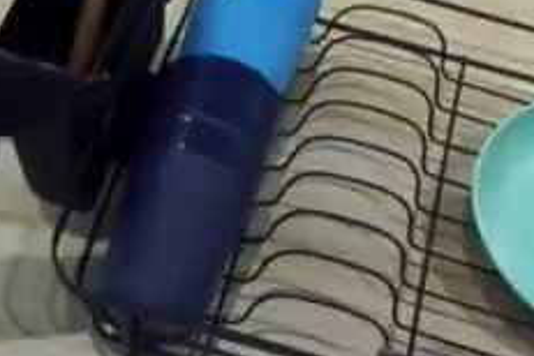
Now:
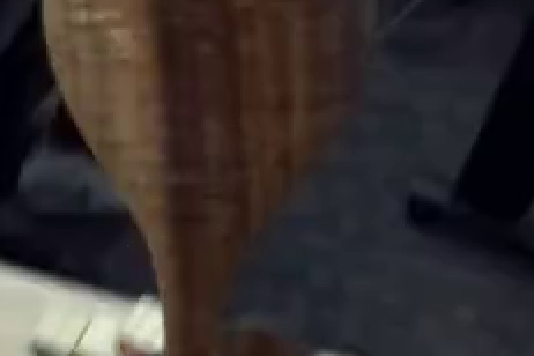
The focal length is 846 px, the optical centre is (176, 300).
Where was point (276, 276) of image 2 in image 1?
out of view
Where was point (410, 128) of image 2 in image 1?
out of view
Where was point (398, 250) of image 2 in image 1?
out of view
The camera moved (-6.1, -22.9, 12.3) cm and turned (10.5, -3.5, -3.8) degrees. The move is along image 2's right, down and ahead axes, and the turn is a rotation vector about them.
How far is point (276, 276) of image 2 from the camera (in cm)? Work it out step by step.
In image 1: out of view, so can't triangulate
Depth ≈ 171.7 cm
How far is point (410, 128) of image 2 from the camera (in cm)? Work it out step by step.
In image 1: out of view, so can't triangulate
Depth ≈ 199.3 cm
